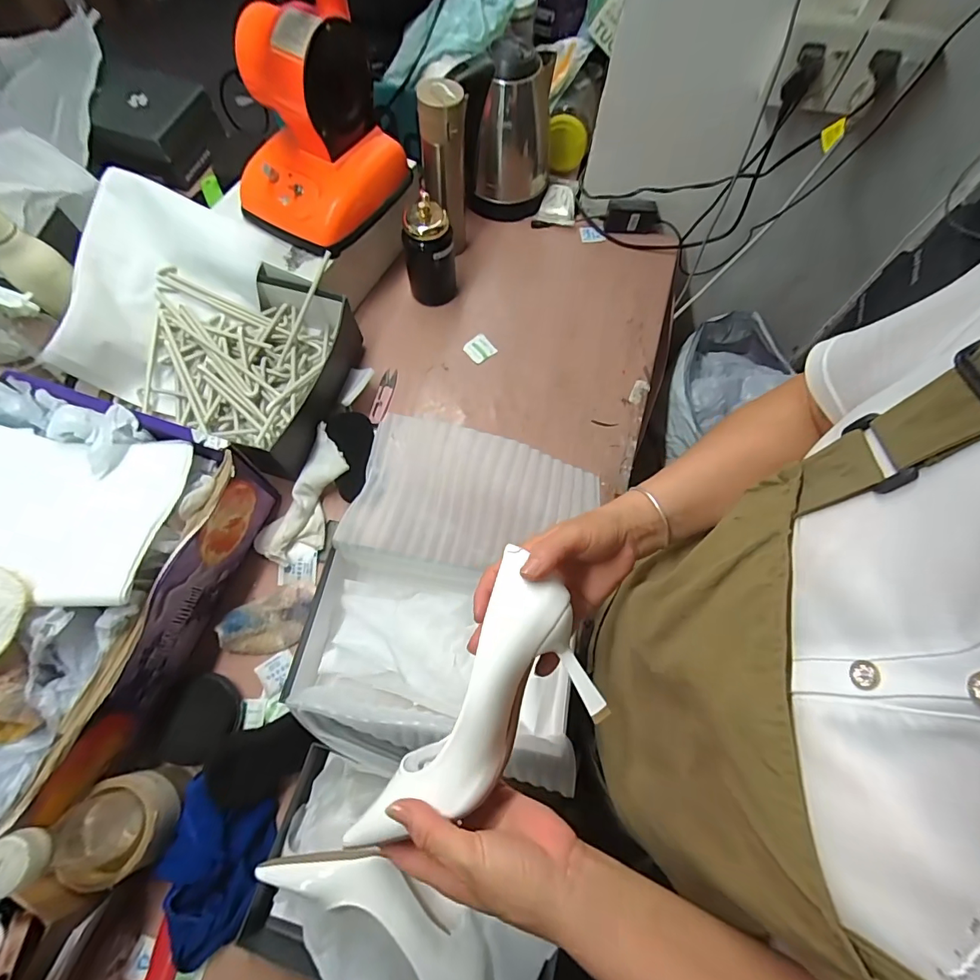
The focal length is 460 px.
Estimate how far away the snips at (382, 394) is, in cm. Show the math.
Edge pixels: (393, 370), (373, 425)
True span ≈ 9.0 cm
Span in pixels = sqrt((393 - 373)^2 + (425 - 370)^2) = 59 px
Distance from the camera = focal length * true span / span in pixels = 460 * 9.0 / 59 = 70.2 cm
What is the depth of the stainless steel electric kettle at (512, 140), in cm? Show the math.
Edge pixels: (507, 37), (495, 220)
True span ≈ 31.3 cm
Span in pixels = sqrt((507 - 495)^2 + (220 - 37)^2) = 183 px
Distance from the camera = focal length * true span / span in pixels = 460 * 31.3 / 183 = 78.7 cm
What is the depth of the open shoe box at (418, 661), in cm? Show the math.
Edge pixels: (288, 680), (569, 682)
True span ≈ 31.9 cm
Span in pixels = sqrt((569 - 288)^2 + (682 - 680)^2) = 281 px
Distance from the camera = focal length * true span / span in pixels = 460 * 31.9 / 281 = 52.2 cm
